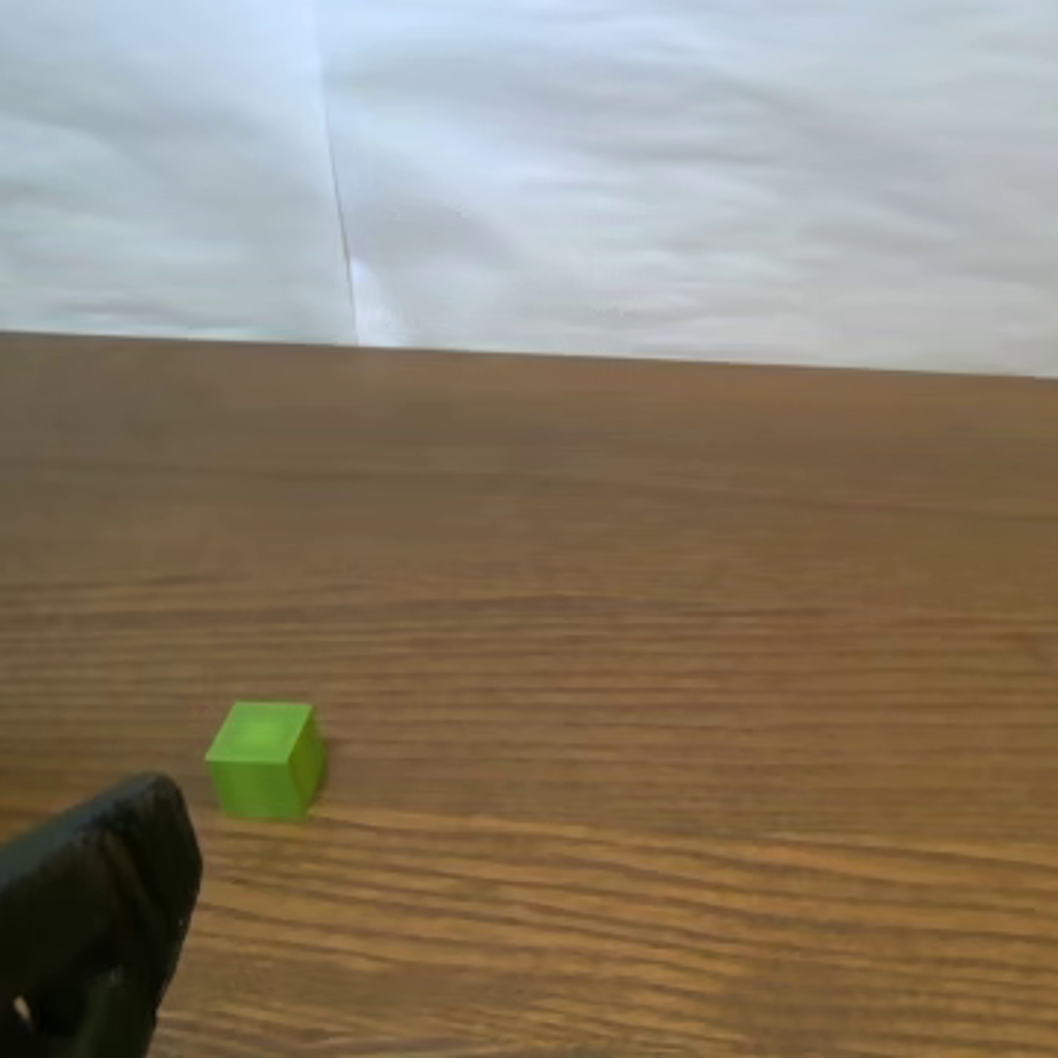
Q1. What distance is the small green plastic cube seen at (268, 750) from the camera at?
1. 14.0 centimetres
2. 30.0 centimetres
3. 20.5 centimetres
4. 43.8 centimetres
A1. 2

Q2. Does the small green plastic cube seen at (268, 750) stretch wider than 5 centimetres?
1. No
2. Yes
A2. 1

